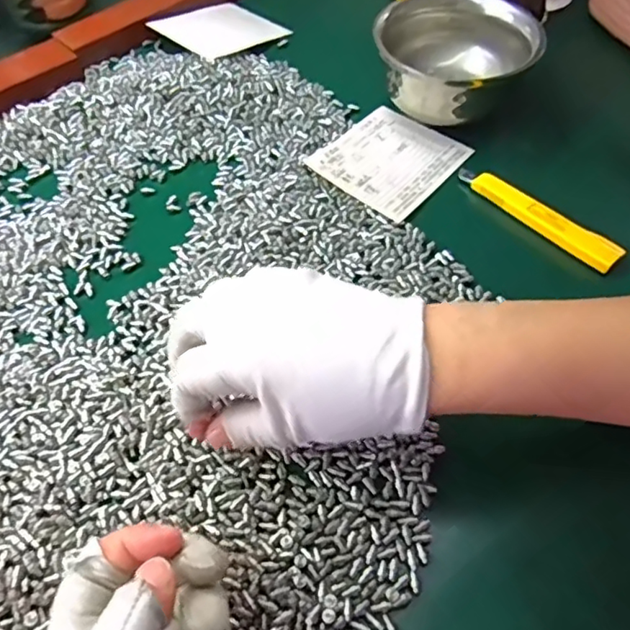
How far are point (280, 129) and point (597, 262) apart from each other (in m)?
0.260

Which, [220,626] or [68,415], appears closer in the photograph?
[220,626]

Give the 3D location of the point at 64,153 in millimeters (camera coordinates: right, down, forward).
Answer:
(-201, -129, 456)

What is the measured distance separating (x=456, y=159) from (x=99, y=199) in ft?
0.912

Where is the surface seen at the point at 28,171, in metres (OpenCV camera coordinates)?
(-0.227, -0.114, 0.448)

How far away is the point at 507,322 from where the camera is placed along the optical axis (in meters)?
0.251

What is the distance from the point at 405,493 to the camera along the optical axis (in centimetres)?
30.0

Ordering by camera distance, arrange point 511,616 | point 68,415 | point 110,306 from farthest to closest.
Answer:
point 110,306, point 68,415, point 511,616

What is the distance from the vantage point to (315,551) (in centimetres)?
28.0

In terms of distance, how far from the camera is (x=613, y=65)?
55.3 centimetres

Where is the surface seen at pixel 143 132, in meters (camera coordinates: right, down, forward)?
(-0.140, -0.148, 0.464)

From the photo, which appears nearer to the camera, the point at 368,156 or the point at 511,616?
the point at 511,616

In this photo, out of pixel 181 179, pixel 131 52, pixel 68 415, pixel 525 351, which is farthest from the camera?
pixel 131 52

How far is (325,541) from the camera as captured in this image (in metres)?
0.283

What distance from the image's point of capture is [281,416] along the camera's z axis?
0.827ft

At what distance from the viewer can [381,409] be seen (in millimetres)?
242

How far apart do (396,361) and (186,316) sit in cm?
10.1

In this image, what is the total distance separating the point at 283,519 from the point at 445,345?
0.126 m

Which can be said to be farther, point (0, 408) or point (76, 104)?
point (76, 104)

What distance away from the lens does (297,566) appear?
27.5 centimetres

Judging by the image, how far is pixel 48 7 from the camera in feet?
1.717

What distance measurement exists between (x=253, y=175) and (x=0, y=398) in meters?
0.236

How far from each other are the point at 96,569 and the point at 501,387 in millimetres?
182
